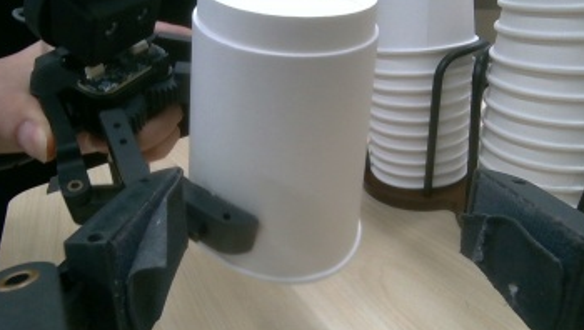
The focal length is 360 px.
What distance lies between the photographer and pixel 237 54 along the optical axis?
4.29 inches

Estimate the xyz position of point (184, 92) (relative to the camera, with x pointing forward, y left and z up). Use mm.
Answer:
(188, 56, 38)

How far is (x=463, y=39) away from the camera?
0.26 meters

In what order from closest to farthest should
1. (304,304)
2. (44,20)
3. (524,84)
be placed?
(44,20) < (524,84) < (304,304)

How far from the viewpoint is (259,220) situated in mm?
134

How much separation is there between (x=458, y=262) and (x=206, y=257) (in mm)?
189

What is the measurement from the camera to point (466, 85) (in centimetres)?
26.9

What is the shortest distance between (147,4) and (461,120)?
235 mm

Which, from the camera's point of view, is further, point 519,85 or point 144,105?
point 519,85

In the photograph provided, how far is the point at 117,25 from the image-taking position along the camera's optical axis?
0.14m

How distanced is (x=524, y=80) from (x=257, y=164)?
0.560 ft

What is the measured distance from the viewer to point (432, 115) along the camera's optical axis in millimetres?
267

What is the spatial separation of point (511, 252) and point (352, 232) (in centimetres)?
8.1

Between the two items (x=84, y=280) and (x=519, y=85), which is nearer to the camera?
(x=84, y=280)

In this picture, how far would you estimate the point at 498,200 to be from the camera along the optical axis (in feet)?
0.28

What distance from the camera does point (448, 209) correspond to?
0.30m

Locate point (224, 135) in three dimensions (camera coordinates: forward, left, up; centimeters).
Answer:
(12.5, 2.3, 1.0)

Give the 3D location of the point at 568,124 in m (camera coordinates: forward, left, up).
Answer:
(0.195, -0.150, 0.022)

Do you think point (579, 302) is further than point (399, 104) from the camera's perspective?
No

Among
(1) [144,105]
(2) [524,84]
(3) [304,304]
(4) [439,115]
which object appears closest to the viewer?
(1) [144,105]

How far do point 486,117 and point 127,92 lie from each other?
0.712ft

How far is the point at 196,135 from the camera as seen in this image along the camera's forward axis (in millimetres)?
137
